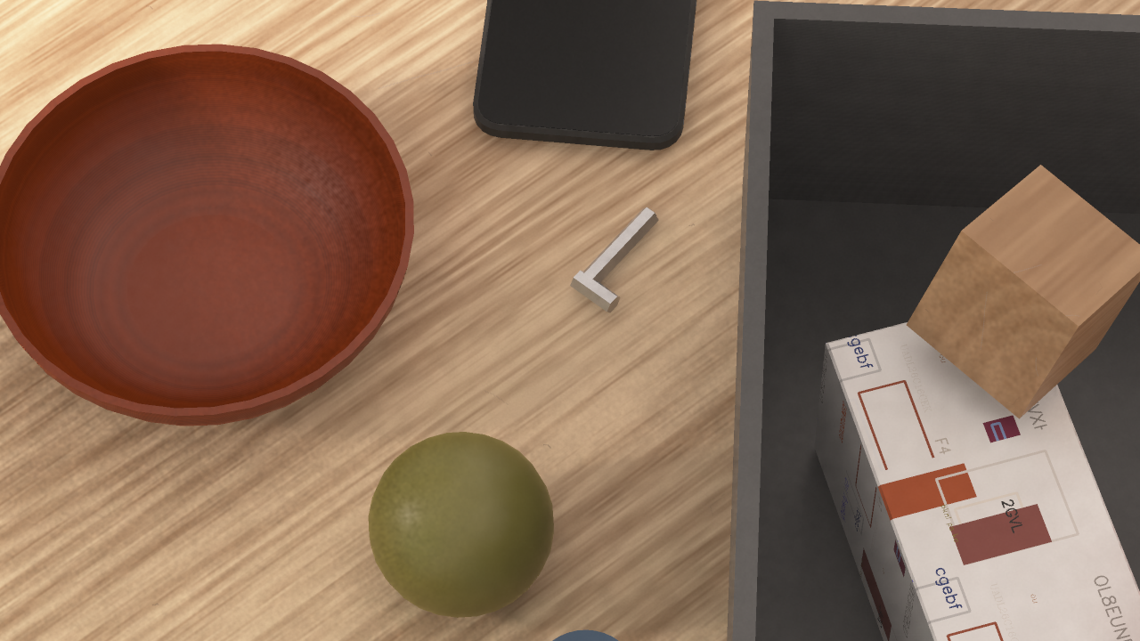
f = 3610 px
the bowl at 201,233 distance to camera (m) ... 1.31
the spot at pixel 570,141 z distance from camera (m) ... 1.33
the ball at 460,524 depth from viewpoint (m) ... 1.19
3D distance between the cube at 1028,290 and the hex key at 611,259 (m) ... 0.21
the bowl at 201,233 to the ball at 460,524 dist (m) ... 0.18
